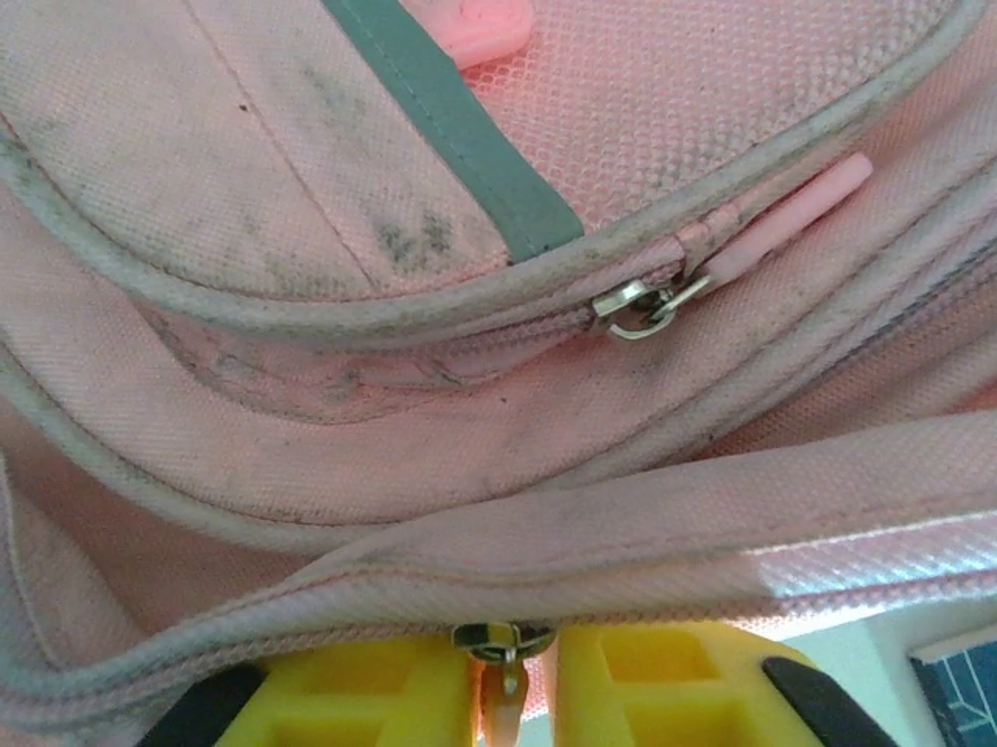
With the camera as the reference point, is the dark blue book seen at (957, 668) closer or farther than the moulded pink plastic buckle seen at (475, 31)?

farther

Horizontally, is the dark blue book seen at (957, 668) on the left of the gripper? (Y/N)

N

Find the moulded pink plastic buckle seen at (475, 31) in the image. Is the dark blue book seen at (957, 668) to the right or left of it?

right

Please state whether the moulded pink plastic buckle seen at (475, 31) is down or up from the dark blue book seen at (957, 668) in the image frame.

up

